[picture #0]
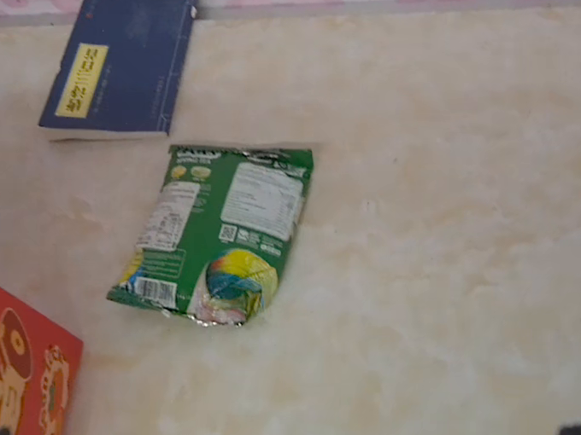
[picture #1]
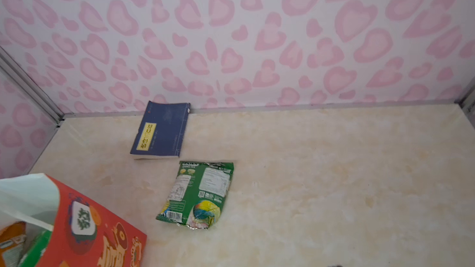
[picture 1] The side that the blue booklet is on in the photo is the left.
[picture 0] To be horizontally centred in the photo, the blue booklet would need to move right.
